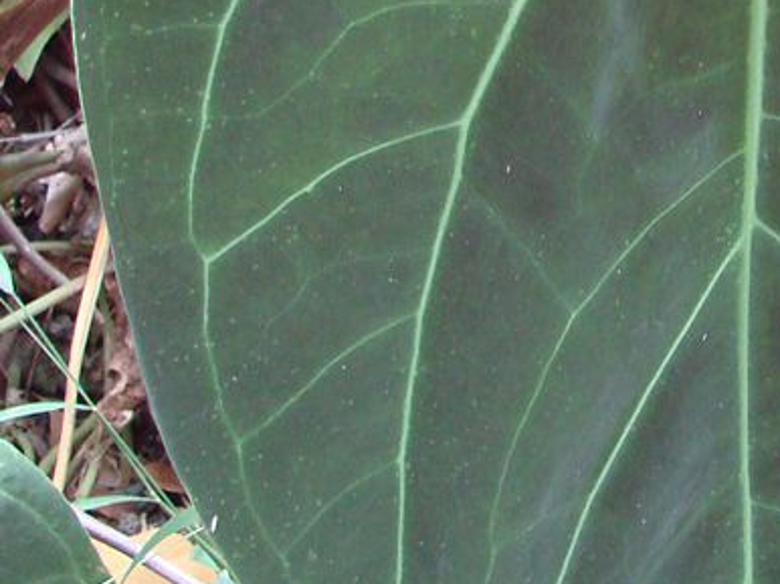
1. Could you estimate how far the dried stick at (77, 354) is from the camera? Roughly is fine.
Around 0.94 meters.
